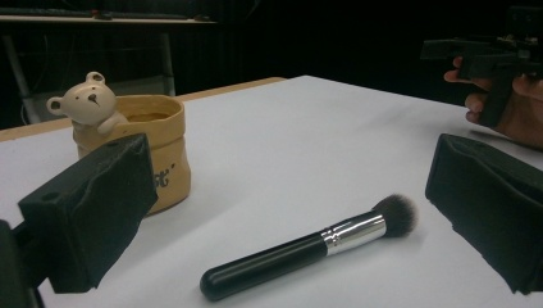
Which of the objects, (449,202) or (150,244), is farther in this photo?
(150,244)

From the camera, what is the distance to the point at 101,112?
164mm

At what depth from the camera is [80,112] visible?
0.158 m

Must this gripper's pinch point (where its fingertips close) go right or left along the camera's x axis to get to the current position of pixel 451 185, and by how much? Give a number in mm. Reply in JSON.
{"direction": "right", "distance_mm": 41}

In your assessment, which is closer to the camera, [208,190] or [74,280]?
[74,280]

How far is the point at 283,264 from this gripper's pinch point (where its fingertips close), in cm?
8.3

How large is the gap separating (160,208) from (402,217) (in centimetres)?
18.0

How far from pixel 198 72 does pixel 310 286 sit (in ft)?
8.389

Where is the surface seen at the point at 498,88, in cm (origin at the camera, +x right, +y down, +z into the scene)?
(27.9, -8.0, 33.9)

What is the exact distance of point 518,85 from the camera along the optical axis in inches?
12.34

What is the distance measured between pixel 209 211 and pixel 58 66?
181.4 cm

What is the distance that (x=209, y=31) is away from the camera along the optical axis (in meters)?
1.358

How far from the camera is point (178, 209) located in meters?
0.221

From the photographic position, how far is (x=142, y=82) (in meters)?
1.710

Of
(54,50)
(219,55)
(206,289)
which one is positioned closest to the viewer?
(206,289)

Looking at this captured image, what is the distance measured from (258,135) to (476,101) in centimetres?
29.2

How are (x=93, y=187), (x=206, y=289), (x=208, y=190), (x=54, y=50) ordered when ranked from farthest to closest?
(x=54, y=50) → (x=208, y=190) → (x=206, y=289) → (x=93, y=187)

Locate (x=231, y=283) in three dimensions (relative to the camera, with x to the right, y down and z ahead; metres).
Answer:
(-0.022, 0.071, 0.152)

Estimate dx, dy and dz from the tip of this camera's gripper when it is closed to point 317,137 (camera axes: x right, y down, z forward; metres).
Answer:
(0.052, -0.024, 0.258)

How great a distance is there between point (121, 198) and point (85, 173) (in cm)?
1.1

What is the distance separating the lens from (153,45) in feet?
5.890

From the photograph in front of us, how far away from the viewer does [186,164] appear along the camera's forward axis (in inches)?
8.89

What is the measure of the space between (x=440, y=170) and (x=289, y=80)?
62.8 cm

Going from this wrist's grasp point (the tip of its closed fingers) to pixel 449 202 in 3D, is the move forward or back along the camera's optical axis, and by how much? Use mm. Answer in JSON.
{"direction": "back", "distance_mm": 33}

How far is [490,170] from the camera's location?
2.65 inches

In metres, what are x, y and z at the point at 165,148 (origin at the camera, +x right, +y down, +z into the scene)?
(-0.075, -0.004, 0.198)

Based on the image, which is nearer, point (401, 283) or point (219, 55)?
point (401, 283)
